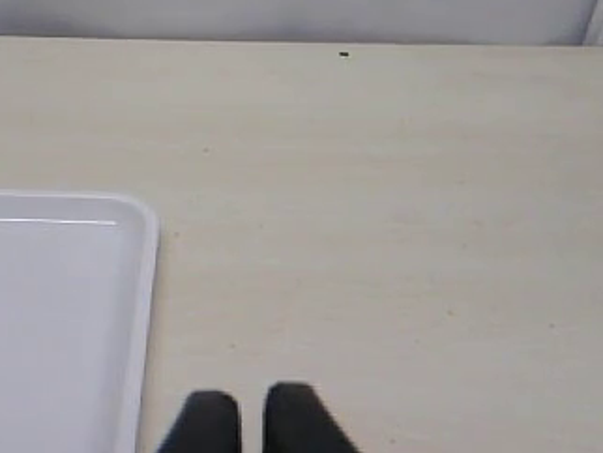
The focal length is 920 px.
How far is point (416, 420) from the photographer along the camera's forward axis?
1.260ft

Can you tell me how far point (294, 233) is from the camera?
488 millimetres

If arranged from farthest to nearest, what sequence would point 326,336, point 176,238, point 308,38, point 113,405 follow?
point 308,38 > point 176,238 > point 326,336 > point 113,405

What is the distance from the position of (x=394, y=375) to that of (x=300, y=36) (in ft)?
1.180

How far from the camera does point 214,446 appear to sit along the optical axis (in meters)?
0.096

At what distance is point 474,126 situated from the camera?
1.962 ft

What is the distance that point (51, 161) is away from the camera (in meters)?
0.533

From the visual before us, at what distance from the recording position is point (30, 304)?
42.6 centimetres

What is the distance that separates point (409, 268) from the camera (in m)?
0.469

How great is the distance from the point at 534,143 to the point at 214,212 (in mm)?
211

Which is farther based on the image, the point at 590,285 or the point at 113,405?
the point at 590,285

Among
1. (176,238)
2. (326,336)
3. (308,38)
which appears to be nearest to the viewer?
(326,336)

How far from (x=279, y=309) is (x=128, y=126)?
197mm

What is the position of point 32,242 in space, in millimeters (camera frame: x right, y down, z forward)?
(-139, 8, 466)

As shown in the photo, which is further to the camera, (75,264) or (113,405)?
(75,264)

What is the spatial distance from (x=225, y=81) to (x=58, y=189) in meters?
0.172

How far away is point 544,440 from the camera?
381 mm

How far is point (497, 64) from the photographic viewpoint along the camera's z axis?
0.677 m

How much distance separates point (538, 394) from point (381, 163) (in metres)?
0.193

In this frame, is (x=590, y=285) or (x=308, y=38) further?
(x=308, y=38)

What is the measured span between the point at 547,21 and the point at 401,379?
39.0 cm

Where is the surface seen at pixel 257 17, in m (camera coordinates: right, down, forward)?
(-0.033, -0.155, 0.686)

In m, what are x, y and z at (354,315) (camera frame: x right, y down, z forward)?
(0.025, 0.042, 0.436)
